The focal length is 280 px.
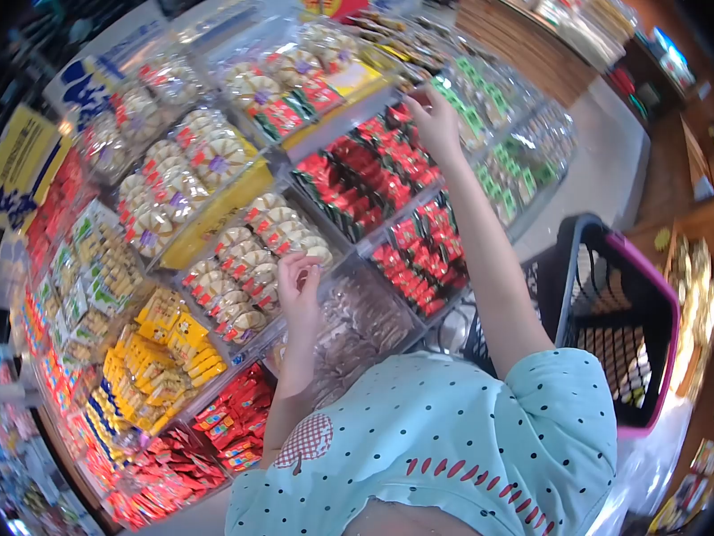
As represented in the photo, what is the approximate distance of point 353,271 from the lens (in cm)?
55.7

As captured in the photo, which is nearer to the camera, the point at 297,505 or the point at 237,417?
the point at 297,505

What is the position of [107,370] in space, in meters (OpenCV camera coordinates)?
(-0.553, 0.221, 0.388)

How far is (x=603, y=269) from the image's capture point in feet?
1.464

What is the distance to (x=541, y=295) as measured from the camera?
43.4 cm

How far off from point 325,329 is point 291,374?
0.193m

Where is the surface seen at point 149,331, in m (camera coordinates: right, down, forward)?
(-0.382, 0.113, 0.392)

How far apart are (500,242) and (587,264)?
1.229 feet

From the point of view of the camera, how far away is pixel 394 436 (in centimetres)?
20.2

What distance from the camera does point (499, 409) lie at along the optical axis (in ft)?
0.574

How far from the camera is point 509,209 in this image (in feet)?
2.072

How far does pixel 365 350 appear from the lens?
53.8cm

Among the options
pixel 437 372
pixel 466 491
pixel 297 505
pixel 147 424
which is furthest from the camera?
pixel 147 424

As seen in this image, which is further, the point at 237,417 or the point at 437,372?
the point at 237,417

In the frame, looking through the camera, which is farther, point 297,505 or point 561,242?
point 561,242

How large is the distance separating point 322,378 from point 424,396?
1.146ft

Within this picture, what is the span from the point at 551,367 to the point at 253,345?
57.4 centimetres

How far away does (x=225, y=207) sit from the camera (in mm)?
449

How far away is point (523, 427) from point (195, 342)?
19.33 inches

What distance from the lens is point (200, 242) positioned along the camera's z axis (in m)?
0.468

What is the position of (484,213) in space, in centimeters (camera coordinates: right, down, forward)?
(15.9, -6.9, 31.5)

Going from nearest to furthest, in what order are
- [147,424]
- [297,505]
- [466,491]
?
[466,491] → [297,505] → [147,424]

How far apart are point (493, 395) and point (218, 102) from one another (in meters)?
0.610
